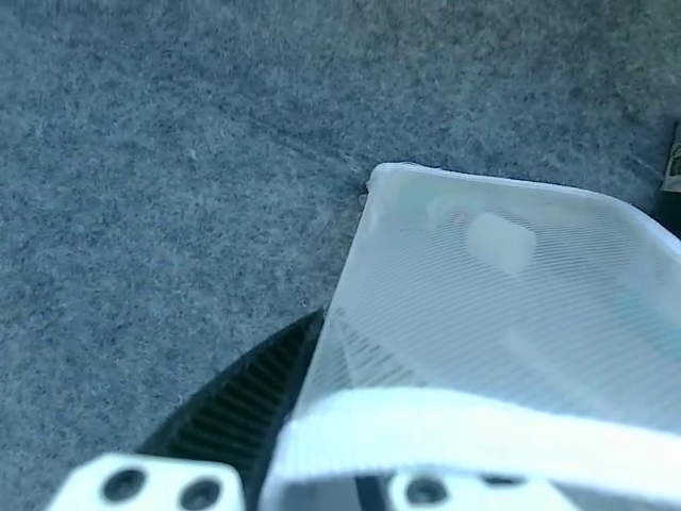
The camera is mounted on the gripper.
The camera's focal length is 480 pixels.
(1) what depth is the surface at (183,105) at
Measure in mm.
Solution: 232 mm.
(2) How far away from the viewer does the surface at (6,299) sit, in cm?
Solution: 23.2 cm.
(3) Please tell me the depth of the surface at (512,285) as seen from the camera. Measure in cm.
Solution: 21.5 cm.
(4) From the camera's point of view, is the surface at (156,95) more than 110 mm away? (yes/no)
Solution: Yes.
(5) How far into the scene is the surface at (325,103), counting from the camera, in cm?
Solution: 23.4 cm.
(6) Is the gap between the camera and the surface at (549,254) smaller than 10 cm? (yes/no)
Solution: No.
